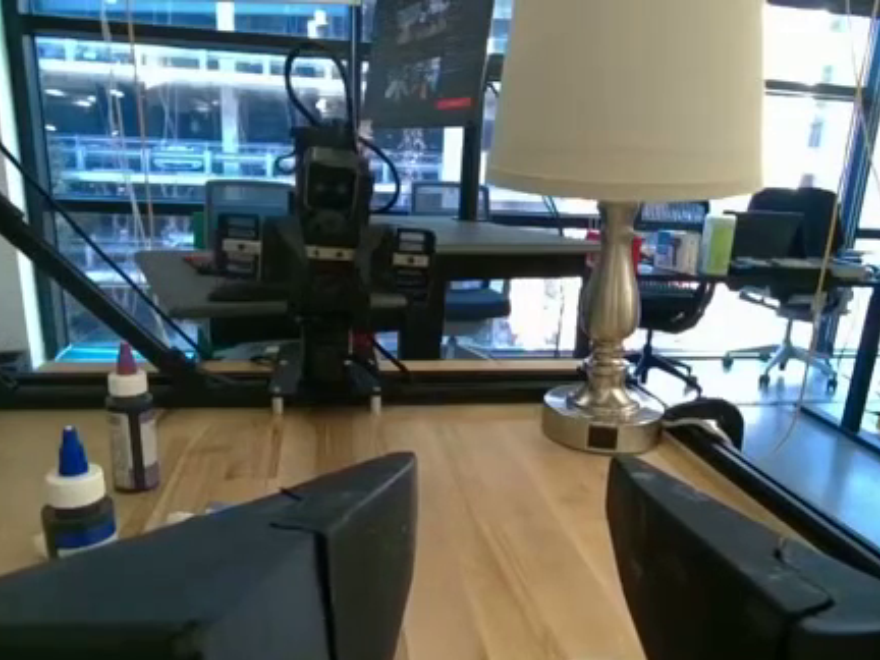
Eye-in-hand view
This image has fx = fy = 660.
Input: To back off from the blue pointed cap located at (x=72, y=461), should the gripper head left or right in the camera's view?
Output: right
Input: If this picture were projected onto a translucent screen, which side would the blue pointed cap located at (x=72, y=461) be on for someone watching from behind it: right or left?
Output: right
